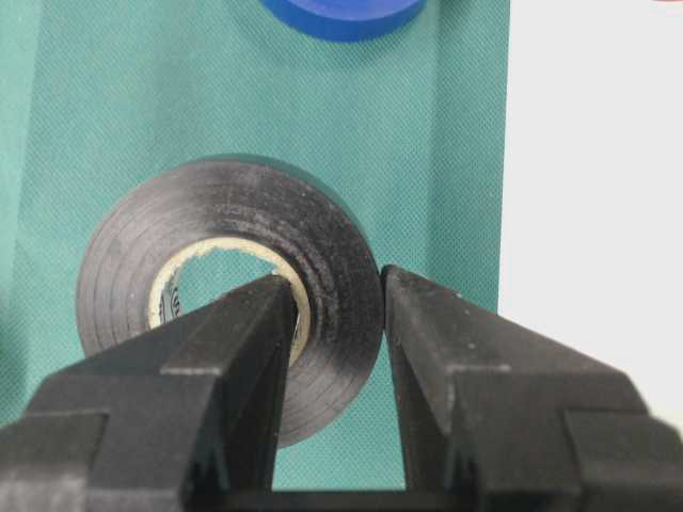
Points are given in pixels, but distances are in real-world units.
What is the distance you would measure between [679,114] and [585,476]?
0.223 meters

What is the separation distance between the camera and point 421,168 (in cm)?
24.7

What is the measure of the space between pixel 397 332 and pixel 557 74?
15.7 cm

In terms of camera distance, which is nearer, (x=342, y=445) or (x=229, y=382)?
(x=229, y=382)

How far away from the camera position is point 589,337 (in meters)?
0.246

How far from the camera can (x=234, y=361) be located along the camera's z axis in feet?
0.323

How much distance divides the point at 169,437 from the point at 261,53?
190mm

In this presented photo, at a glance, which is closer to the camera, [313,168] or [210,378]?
[210,378]

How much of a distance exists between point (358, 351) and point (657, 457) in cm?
8.5

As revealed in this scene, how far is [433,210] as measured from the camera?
0.246 meters

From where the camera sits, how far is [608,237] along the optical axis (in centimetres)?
25.0

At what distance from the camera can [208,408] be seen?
0.084 metres

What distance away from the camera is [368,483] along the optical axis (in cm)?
23.5

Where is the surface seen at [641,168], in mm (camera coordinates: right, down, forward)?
(112, -36, 254)

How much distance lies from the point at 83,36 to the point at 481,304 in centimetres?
16.6

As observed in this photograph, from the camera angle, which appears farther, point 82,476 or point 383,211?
point 383,211

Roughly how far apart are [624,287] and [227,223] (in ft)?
0.529

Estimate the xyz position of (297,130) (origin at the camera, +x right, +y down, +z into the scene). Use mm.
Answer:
(-14, -47, 242)

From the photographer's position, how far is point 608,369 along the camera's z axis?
8.9 cm

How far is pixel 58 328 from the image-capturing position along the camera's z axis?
22.7 centimetres

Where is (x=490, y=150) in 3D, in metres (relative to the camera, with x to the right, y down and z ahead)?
(0.055, -0.042, 0.250)
